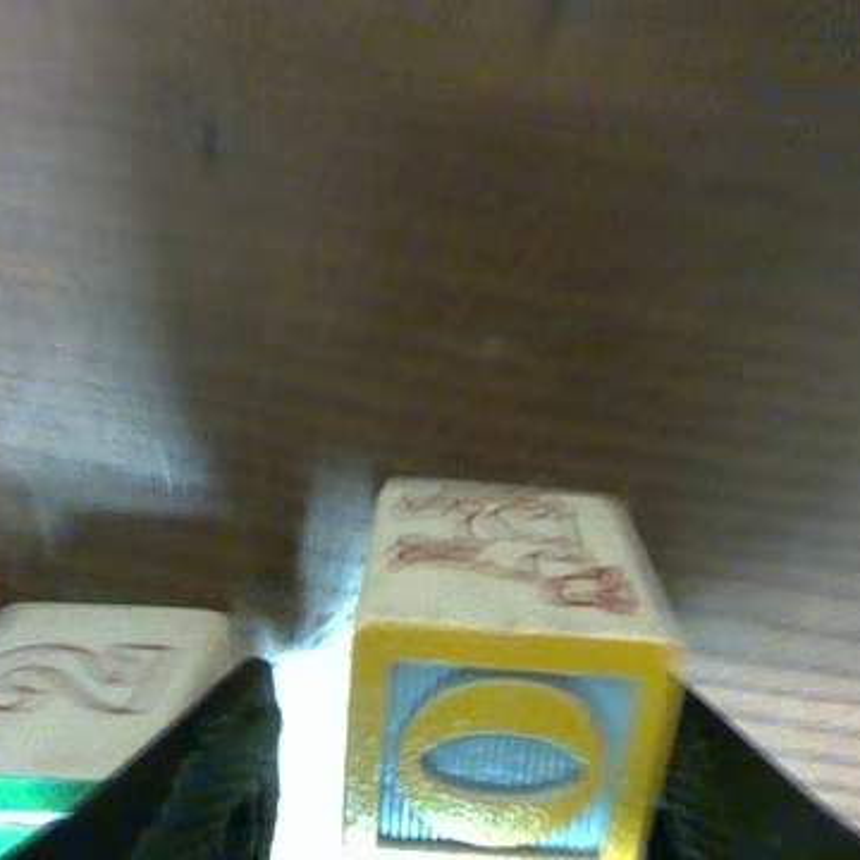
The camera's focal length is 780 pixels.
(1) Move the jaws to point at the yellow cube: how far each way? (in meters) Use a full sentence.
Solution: The sideways and vertical offset from the gripper's axis to the yellow cube is 0.008 metres to the right and 0.024 metres up.
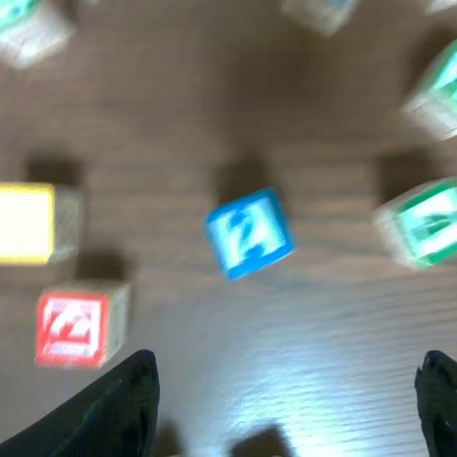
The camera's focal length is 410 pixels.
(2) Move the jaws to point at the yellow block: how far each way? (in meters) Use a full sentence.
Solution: The sideways and vertical offset from the gripper's axis to the yellow block is 0.113 metres to the left and 0.006 metres up.
